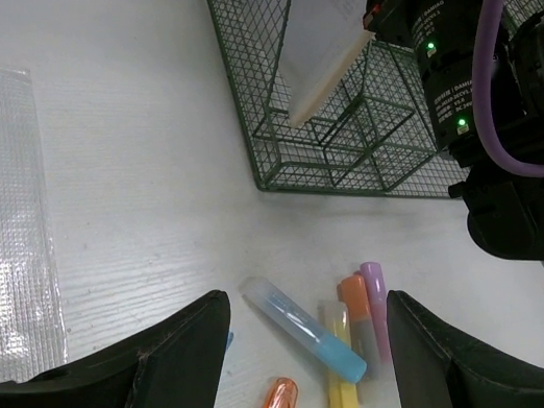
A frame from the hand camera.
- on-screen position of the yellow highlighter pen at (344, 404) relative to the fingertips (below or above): below
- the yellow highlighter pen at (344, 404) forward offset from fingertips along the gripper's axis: 3.1cm
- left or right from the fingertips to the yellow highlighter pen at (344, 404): right
